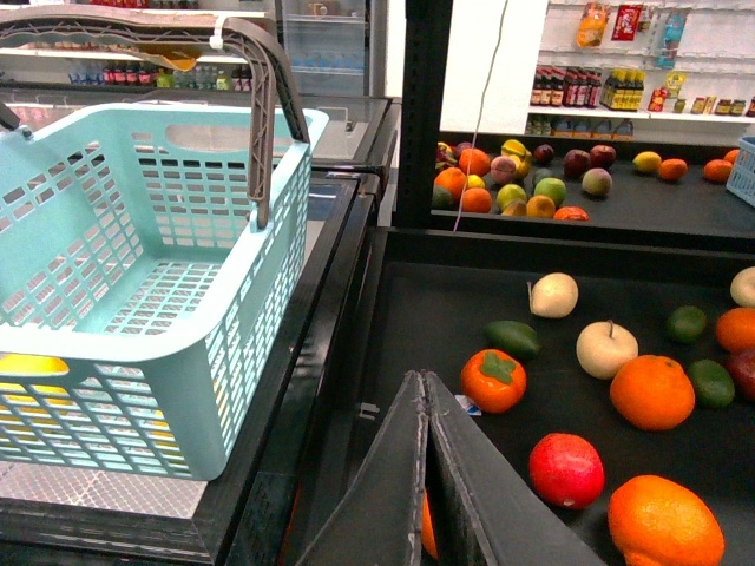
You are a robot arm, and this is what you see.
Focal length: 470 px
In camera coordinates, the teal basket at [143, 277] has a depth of 582 millimeters.
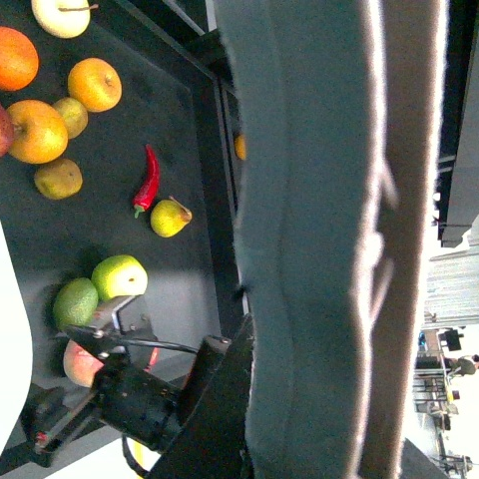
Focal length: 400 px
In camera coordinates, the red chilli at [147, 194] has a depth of 725 millimeters.
